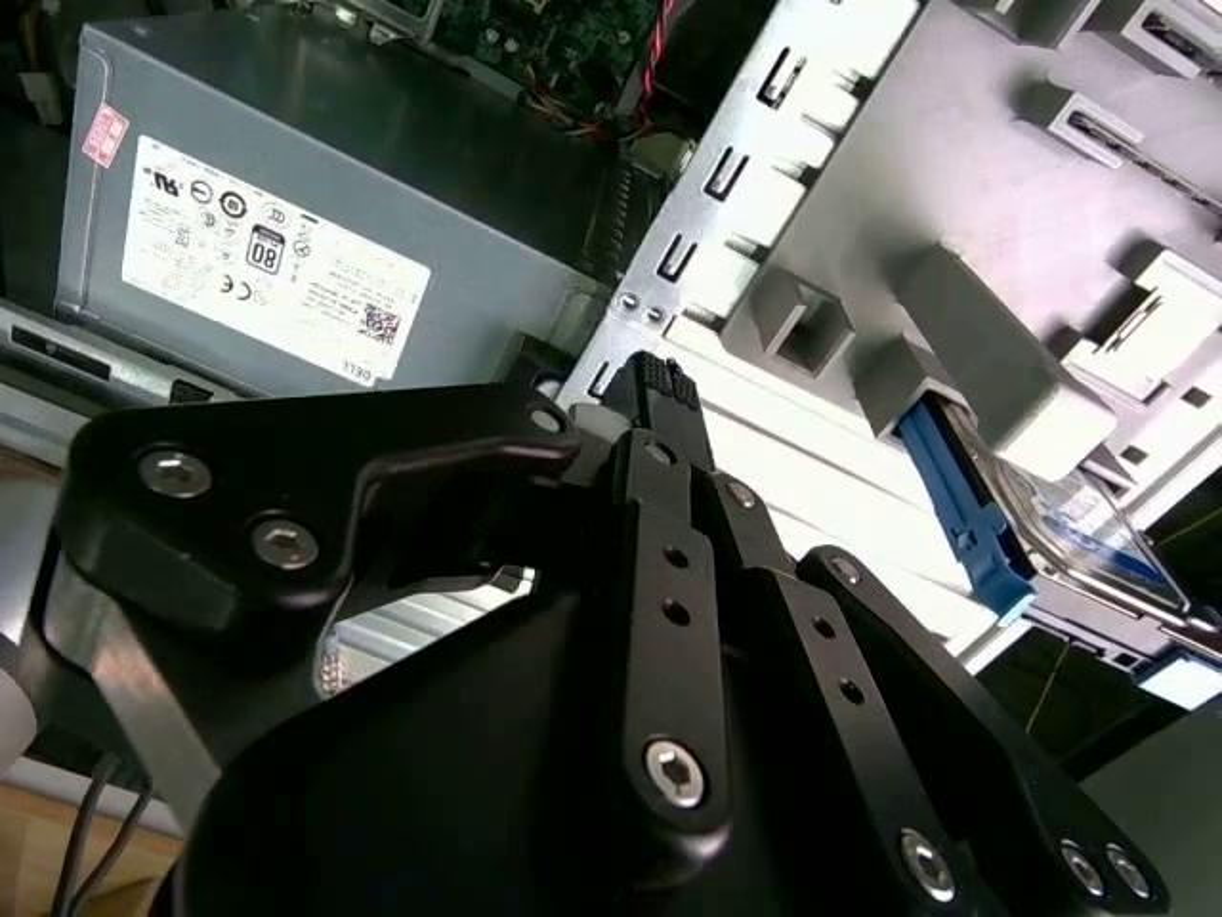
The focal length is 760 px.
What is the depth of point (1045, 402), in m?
0.225
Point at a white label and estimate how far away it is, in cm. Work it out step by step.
Position in the image: (218, 247)
Opposite edges: (130, 206), (408, 332)
Size in pixels = sqrt((408 - 130)^2 + (332 - 206)^2) = 305 px
Physical size ≈ 7.7 cm
Distance from the camera = focal length * physical size / size in pixels = 760 * 7.7 / 305 = 19.2 cm
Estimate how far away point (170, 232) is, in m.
0.198
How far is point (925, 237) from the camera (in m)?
0.339
